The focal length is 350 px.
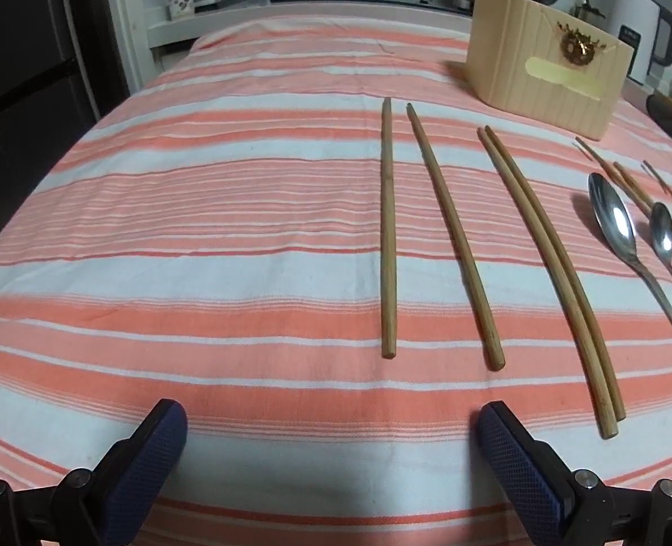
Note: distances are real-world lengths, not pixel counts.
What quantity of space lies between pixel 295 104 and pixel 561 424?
0.913 feet

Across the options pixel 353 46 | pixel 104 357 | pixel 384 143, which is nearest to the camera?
pixel 104 357

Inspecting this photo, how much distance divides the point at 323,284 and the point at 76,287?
12.6 cm

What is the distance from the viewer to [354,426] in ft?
0.34

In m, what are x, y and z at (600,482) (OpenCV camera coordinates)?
(0.066, 0.049, 0.054)

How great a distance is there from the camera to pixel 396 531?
3.14 inches

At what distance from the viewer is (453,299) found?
0.14 meters

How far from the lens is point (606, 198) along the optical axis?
0.545ft

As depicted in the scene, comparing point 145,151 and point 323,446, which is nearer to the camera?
point 323,446

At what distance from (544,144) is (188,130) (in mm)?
291

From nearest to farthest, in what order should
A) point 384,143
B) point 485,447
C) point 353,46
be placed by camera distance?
1. point 485,447
2. point 384,143
3. point 353,46

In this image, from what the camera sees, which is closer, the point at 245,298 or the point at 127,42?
the point at 245,298

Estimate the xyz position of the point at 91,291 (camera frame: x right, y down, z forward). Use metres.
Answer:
(-0.118, 0.006, 0.138)

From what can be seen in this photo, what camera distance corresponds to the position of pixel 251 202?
17.6 cm

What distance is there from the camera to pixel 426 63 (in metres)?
0.36

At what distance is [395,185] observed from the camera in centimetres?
18.7

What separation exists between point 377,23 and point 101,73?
0.56 meters

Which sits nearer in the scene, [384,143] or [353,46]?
[384,143]

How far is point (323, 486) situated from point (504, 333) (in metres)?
0.09

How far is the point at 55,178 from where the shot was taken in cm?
21.8

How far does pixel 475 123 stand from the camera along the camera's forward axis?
254 mm

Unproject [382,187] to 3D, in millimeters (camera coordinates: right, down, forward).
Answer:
(25, -47, 184)

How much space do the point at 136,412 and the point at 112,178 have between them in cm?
17.7
